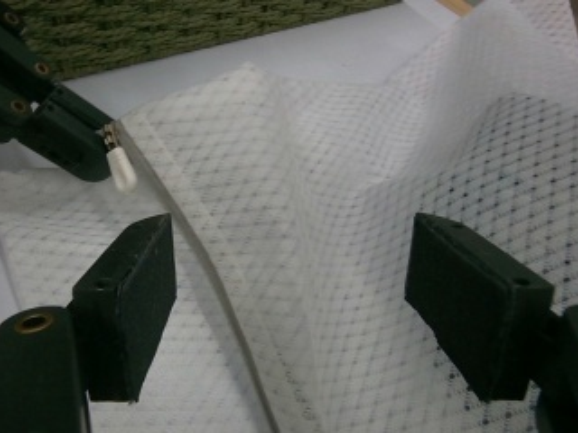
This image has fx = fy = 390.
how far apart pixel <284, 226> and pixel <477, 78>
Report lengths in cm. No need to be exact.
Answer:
18 cm
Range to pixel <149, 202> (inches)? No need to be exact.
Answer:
8 in
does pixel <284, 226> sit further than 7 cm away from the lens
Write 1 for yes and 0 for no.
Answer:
1
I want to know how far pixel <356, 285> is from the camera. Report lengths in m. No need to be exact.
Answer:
0.20 m
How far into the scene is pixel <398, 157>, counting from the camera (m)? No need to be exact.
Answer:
0.26 m
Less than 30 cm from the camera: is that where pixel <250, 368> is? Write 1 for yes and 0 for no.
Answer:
1
